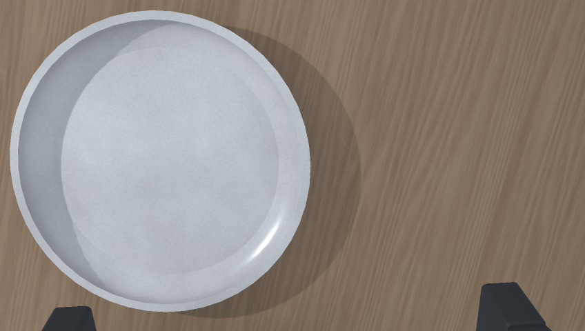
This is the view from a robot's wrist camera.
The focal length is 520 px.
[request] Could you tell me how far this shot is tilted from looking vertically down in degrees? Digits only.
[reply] 8
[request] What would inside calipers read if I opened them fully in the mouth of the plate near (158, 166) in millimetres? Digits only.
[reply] 126
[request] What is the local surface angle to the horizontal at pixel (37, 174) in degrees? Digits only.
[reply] 32
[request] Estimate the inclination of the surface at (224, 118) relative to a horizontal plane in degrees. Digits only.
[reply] 0
